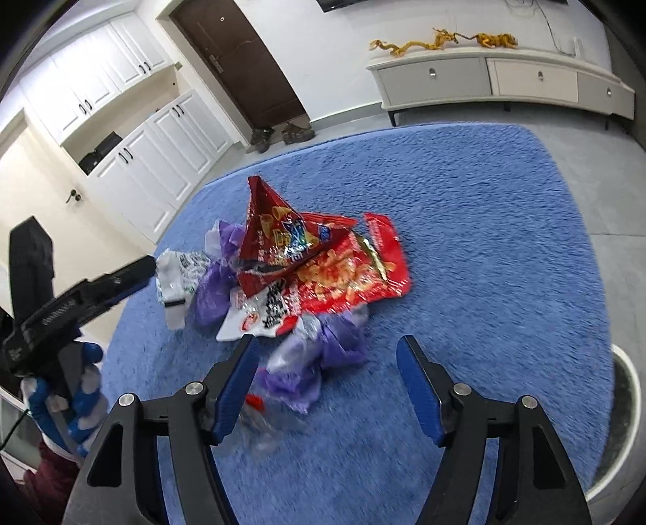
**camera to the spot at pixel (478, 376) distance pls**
10.1 centimetres

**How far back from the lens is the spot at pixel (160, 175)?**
168.0 centimetres

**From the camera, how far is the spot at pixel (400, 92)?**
101.5 centimetres

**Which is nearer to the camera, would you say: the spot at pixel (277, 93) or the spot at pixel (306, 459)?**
the spot at pixel (306, 459)

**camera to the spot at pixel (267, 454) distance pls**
12.1 centimetres

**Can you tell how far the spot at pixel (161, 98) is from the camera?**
164.2 centimetres

